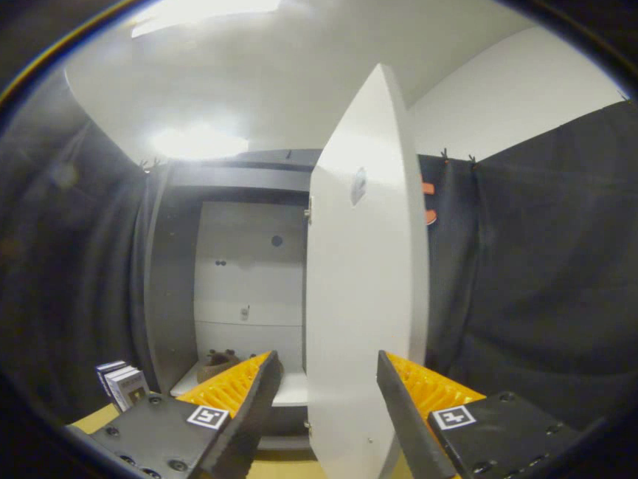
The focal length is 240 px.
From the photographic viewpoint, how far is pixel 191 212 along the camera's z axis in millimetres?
612

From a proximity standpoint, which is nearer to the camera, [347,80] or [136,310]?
[136,310]

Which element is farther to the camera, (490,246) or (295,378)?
(490,246)

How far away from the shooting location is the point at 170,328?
0.45 metres

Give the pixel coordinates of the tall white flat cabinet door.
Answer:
(366, 293)

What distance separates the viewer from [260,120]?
1494 millimetres

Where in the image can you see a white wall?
(524, 94)

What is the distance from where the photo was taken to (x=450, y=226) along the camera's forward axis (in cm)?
85.2

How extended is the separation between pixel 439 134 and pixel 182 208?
1.41 metres

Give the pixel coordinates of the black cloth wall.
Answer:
(67,278)

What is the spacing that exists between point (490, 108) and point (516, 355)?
1245 millimetres

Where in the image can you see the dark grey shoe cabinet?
(174,278)

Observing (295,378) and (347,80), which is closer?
(295,378)

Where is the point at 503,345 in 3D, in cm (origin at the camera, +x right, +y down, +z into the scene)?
(62.9, 40.4, 57.2)

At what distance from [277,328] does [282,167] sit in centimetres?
53.1

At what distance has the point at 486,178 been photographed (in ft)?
2.70

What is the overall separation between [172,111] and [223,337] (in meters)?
1.69

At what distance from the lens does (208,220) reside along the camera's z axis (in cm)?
72.5

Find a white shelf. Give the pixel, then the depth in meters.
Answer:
(292, 388), 0.449 meters

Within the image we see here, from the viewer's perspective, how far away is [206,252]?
0.70 metres

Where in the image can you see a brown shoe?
[218, 364]

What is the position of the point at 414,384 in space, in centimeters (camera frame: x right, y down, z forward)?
(4.6, 8.0, 9.1)

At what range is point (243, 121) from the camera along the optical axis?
1465 mm
